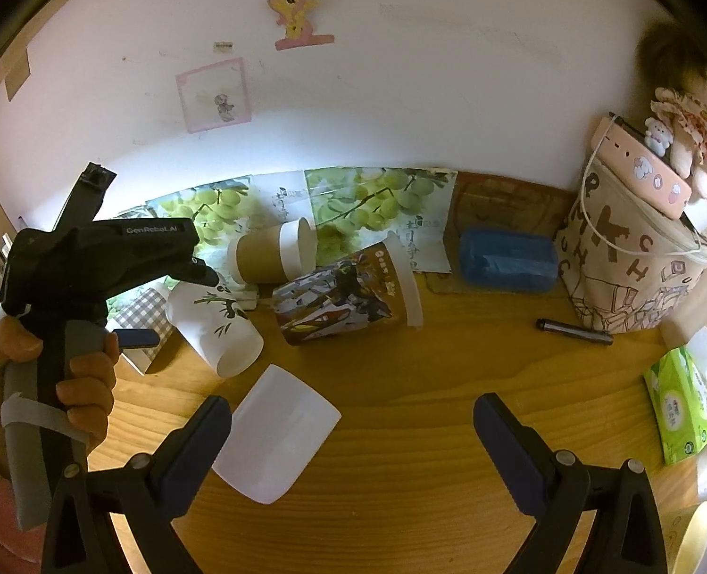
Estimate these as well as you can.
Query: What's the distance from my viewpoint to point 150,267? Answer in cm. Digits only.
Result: 14.9
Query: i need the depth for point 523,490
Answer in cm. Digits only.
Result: 5.9
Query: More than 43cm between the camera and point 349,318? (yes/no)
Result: no
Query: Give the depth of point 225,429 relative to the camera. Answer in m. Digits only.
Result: 0.095
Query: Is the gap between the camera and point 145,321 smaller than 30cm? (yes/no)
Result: yes
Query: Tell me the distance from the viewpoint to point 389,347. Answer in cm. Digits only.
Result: 26.1
